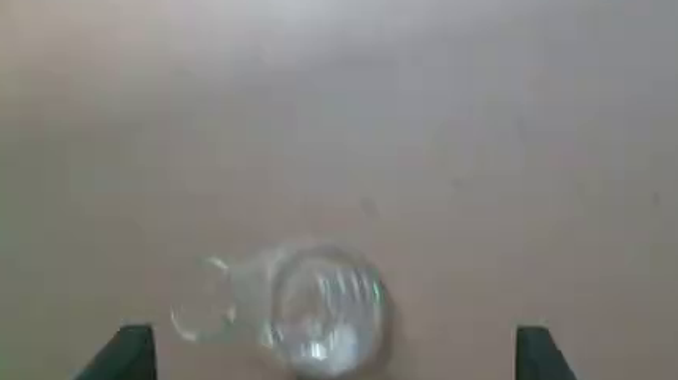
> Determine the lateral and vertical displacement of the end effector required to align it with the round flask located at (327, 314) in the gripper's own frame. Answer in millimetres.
You'd move 23 mm to the left and 99 mm down.
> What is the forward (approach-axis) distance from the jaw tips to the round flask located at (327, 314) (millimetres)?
230 mm from the fingertips.
